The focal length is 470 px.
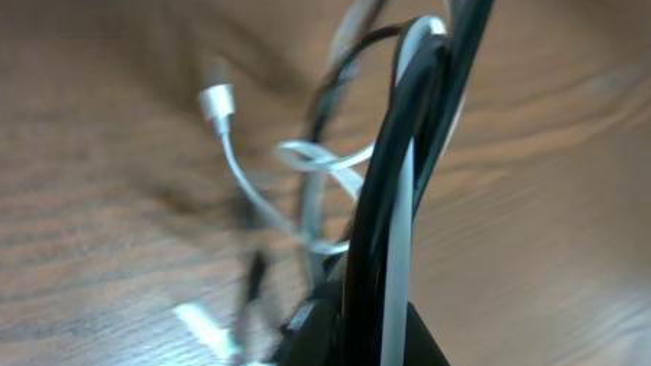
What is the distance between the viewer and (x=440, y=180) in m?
0.313

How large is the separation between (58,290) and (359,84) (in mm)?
191

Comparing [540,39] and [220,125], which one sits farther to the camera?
[540,39]

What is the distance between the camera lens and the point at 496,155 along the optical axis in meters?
0.335

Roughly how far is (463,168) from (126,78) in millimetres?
216

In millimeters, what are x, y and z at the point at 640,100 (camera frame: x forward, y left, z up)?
(407, -292, 76)

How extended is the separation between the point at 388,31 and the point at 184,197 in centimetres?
16.3

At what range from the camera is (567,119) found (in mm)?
367

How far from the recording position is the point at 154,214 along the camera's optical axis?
9.55 inches

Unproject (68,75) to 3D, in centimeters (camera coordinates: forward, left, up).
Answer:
(22.8, 12.0, 5.1)

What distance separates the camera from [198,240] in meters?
0.251

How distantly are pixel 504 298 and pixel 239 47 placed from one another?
9.84 inches

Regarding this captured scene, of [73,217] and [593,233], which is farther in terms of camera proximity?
[593,233]

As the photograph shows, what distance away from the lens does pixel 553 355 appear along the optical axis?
355mm

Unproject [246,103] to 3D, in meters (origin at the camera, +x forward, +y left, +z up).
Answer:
(0.262, 0.043, 0.044)

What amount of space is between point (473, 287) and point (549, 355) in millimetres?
96

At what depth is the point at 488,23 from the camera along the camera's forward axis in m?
0.333

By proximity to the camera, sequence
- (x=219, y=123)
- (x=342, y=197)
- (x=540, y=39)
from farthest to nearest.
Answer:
1. (x=540, y=39)
2. (x=342, y=197)
3. (x=219, y=123)

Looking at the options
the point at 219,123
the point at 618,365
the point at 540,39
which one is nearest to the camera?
the point at 219,123

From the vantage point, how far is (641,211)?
40.4cm

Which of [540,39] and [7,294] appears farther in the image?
[540,39]

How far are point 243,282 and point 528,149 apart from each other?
0.232 metres

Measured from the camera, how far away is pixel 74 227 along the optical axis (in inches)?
9.02
